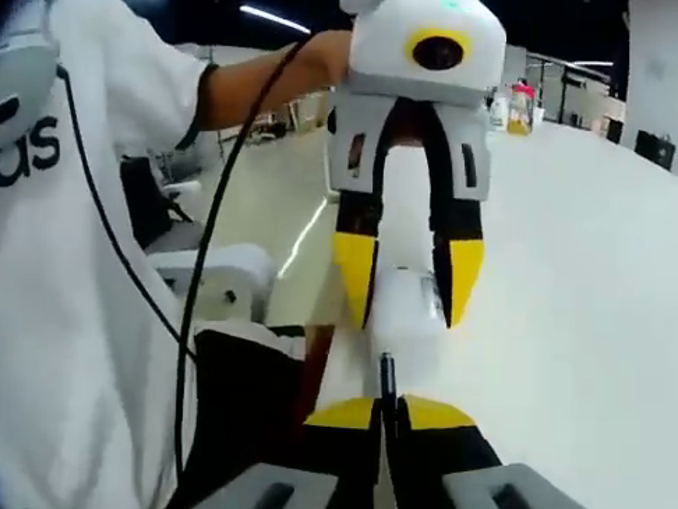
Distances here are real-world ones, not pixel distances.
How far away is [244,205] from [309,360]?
239.3cm

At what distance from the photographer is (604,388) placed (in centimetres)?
10.1

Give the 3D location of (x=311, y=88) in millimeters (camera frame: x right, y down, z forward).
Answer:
(-29, -145, 229)

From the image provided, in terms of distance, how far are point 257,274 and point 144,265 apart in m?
0.162

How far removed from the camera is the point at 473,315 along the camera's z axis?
0.560ft

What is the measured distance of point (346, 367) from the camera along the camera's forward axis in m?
0.151

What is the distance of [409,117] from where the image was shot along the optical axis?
17.1 cm

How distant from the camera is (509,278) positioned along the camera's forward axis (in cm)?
19.6

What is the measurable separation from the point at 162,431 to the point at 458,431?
0.279 metres

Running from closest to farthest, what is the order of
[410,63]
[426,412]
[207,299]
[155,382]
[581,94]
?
[426,412] → [410,63] → [155,382] → [207,299] → [581,94]

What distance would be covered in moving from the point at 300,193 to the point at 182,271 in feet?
7.292

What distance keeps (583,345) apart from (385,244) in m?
0.177

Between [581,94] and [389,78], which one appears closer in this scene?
[389,78]

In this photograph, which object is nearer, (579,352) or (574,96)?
(579,352)

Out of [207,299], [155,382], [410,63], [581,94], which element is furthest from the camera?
[581,94]

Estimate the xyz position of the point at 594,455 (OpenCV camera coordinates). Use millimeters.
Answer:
(116, 96, 74)

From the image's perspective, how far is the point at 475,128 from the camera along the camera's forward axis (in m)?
0.147

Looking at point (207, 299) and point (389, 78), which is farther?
point (207, 299)

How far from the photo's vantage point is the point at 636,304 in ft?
0.465

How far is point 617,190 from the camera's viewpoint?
13.98 inches

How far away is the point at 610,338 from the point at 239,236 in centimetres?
212.1

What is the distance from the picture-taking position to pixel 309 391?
30.3 cm

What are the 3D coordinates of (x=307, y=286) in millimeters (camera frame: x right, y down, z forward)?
(-161, 161, 1493)
